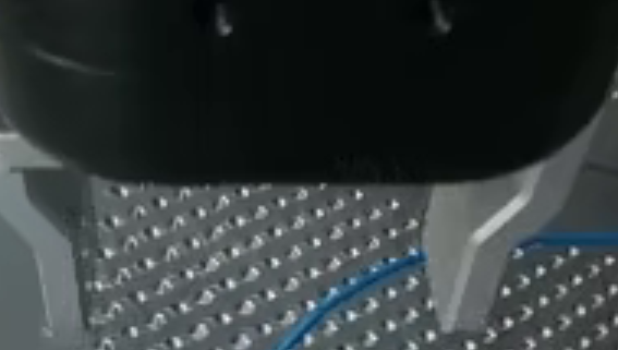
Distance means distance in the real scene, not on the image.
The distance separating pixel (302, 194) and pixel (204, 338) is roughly 11.1 cm.
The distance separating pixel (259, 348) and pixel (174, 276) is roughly 5.3 cm.
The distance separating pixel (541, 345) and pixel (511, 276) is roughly 4.1 cm.
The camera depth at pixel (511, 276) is 52.5 cm.
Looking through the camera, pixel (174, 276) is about 46.0 cm away.
